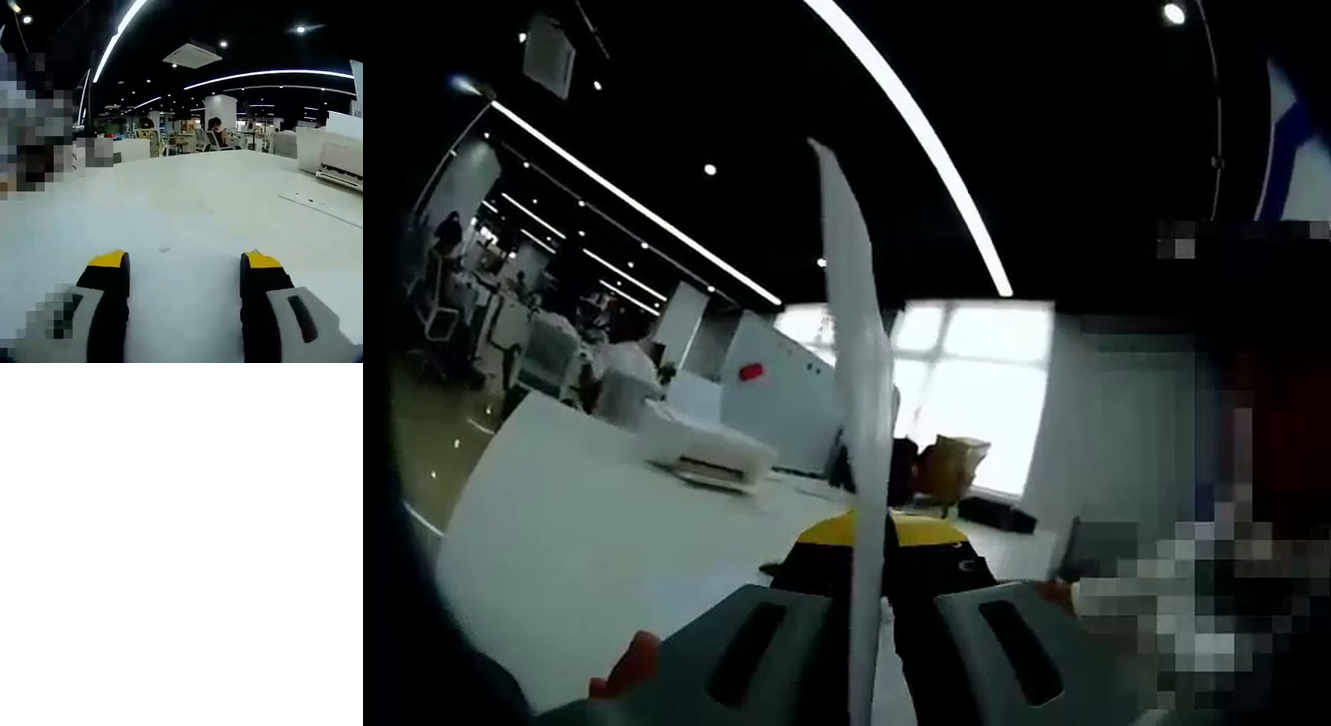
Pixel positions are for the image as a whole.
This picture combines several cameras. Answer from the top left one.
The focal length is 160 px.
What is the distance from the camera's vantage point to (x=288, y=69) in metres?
2.394

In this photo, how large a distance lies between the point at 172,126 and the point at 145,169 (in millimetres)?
4807

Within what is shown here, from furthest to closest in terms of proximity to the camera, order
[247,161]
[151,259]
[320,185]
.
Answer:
[247,161] → [320,185] → [151,259]

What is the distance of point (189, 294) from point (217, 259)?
1.66 inches

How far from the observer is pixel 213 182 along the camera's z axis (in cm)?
30.7

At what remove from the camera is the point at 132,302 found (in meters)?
0.076

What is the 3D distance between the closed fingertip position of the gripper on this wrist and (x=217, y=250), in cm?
1.8

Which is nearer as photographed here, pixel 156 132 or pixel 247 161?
pixel 247 161

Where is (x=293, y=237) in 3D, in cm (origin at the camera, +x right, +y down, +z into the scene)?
(11.9, 6.0, 13.0)

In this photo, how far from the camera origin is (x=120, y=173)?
383 millimetres

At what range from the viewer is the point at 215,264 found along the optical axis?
0.367ft

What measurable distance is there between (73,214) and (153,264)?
0.474ft

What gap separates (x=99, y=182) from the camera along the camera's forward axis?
0.310m

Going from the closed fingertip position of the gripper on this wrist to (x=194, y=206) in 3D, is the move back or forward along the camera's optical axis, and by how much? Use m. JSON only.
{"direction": "forward", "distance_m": 0.084}

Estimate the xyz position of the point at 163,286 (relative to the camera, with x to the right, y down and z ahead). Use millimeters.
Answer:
(-13, 72, 92)

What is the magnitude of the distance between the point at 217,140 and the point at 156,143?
3.762ft

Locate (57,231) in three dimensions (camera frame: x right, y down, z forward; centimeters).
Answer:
(-14.5, 5.8, 13.7)

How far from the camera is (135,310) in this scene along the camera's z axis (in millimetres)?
70

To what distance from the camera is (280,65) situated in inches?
98.11

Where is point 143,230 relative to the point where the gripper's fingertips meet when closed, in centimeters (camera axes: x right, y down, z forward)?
(-5.4, -0.6, 3.0)

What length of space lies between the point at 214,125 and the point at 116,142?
1.831m

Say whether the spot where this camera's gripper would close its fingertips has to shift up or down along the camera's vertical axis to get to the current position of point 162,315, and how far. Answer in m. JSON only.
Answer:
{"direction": "down", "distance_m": 0.022}

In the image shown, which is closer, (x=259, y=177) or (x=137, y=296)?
(x=137, y=296)

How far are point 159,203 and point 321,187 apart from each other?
365 millimetres

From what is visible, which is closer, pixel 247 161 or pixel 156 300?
pixel 156 300

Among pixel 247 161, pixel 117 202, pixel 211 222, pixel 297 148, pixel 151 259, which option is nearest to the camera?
pixel 151 259

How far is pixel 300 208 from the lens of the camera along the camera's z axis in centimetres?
18.9
